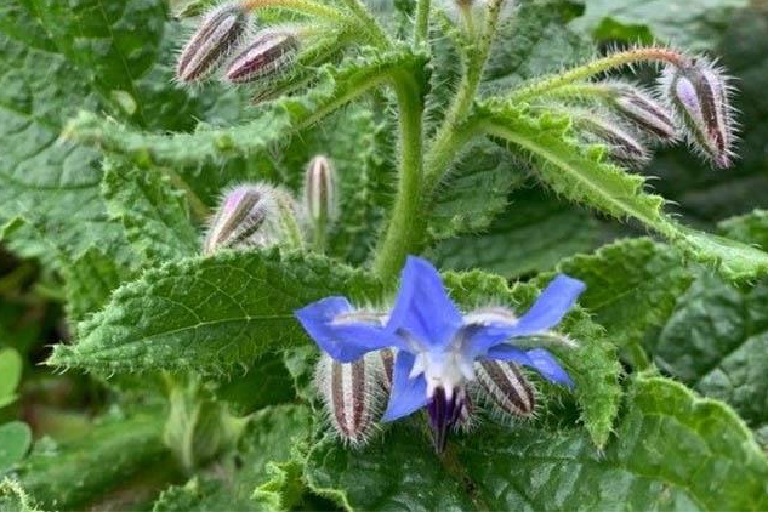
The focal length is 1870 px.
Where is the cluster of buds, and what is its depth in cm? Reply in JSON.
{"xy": [276, 212], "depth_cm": 18.1}
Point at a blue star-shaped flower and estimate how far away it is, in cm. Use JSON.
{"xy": [438, 340], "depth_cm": 15.8}
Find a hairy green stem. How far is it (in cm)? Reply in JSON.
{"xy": [479, 47], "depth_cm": 17.0}
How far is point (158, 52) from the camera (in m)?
0.199
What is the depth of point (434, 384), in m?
0.157
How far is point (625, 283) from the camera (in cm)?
17.8
